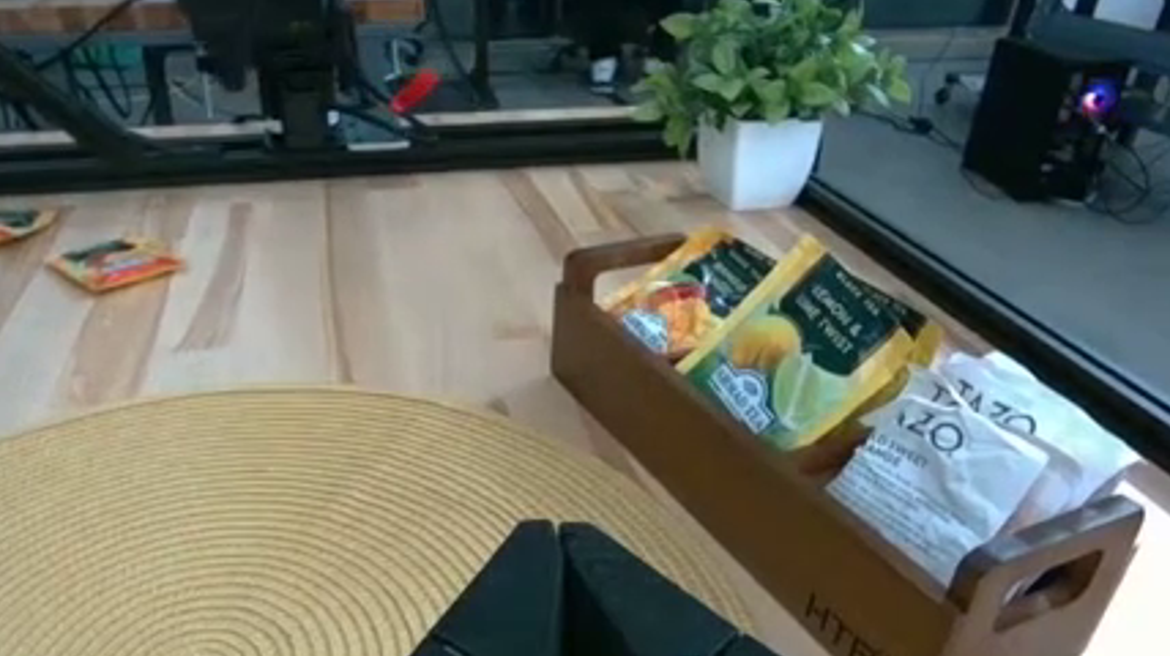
<question>Suppose the photo fades out column by column, beginning on the right. Is the white sachet @ (x=939, y=476) gone before the middle of the picture? Answer in JSON.</question>
<answer>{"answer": "yes"}</answer>
<question>Moving the brown wooden tray @ (x=939, y=646) the least distance sideways to touch a side border, which border, right or left, would it touch? Answer in JSON.</question>
<answer>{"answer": "right"}</answer>
